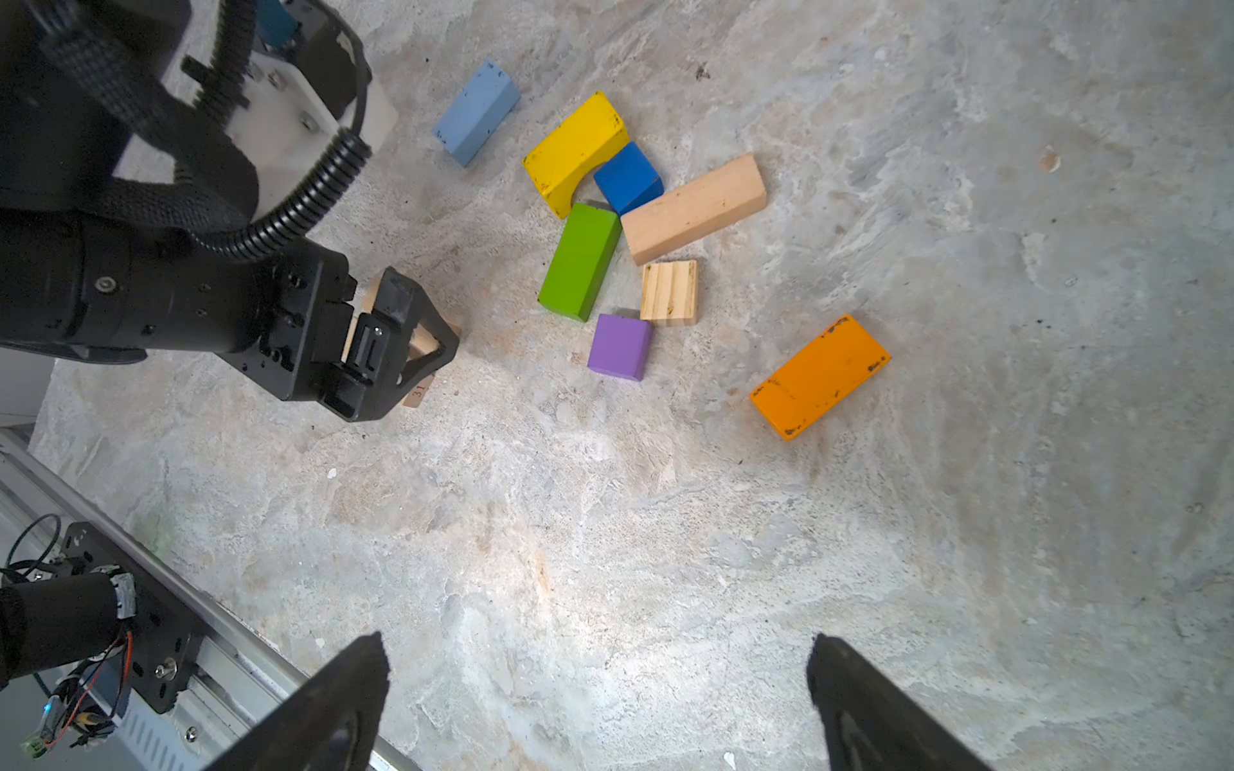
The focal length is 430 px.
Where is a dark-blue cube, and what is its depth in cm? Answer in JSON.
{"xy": [632, 186], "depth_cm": 24.7}
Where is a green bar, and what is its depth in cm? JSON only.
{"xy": [593, 226], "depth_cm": 25.3}
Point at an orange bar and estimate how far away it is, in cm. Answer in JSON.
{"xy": [842, 360], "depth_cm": 20.4}
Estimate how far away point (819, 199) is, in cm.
22.8
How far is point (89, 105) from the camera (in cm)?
10.5
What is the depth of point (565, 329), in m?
0.27
